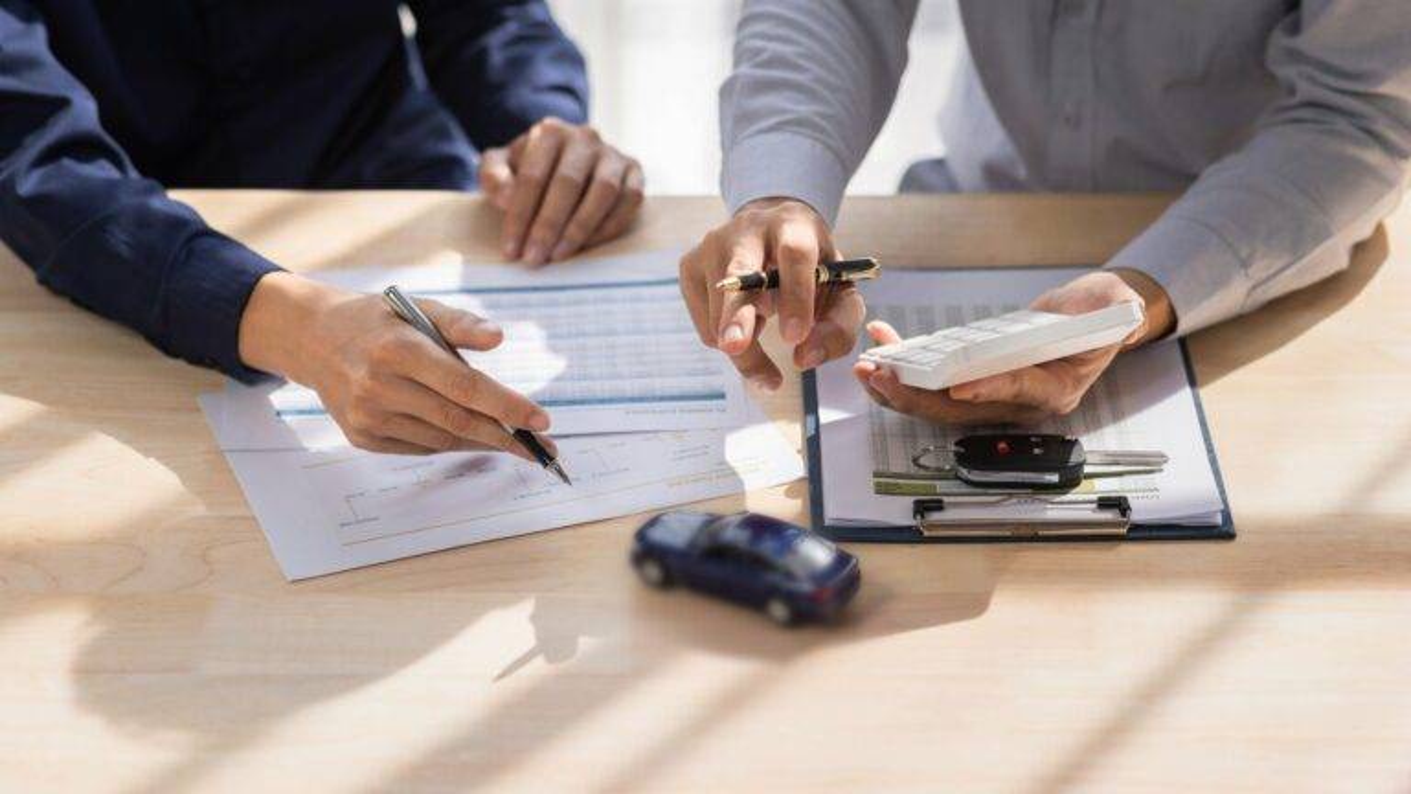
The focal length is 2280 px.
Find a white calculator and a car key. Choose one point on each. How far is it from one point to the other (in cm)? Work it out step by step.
White calculator: pixel (1002, 344), depth ≈ 119.1 cm
Car key: pixel (1037, 462), depth ≈ 118.5 cm
Offset across the image ≈ 6.4 cm
Depth offset = 119.1 − 118.5 = 0.6 cm
Total distance = √(offset across the image² + depth offset²) = √(6.4² + 0.6²) = 6.4 cm
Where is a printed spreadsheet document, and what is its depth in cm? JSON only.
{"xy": [515, 491], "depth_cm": 120.1}
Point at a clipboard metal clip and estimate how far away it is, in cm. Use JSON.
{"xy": [1022, 526], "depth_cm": 117.1}
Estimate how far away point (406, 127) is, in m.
1.63
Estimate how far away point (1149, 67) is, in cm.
146.6
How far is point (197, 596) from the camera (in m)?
1.14
